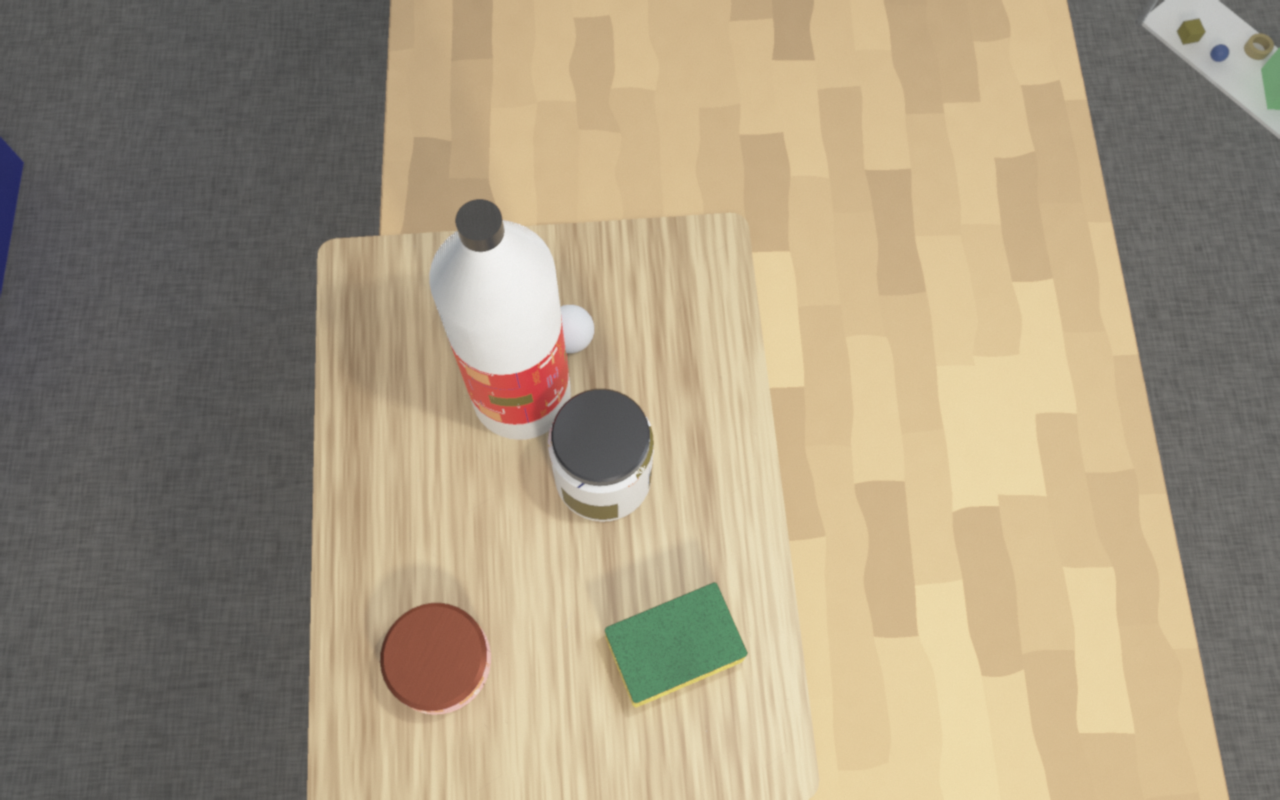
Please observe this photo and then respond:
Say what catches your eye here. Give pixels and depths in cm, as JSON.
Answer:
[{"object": "ball", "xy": [576, 328], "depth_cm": 99.9}, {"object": "can", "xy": [435, 658], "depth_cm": 90.5}]

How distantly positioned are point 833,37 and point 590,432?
0.531 meters

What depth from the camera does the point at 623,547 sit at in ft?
3.192

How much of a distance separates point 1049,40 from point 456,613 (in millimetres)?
812

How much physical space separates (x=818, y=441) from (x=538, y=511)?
0.252 meters

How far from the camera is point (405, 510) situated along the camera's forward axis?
38.67 inches

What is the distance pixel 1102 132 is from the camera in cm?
215.6

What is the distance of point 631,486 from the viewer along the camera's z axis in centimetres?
90.2

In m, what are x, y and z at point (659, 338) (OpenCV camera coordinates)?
(0.018, -0.056, 1.040)

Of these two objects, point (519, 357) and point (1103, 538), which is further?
point (1103, 538)

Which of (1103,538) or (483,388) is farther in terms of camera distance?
(1103,538)

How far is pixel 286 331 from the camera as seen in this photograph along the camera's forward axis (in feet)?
6.556

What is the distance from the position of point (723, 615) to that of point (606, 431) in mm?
177

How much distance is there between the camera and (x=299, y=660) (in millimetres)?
1803

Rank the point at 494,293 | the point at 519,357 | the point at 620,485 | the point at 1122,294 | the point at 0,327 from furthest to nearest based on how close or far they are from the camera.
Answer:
1. the point at 0,327
2. the point at 1122,294
3. the point at 620,485
4. the point at 519,357
5. the point at 494,293

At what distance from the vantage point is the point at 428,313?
1047 mm

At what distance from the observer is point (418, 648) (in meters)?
0.907

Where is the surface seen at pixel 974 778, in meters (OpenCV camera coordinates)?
(0.266, 0.301, 0.912)
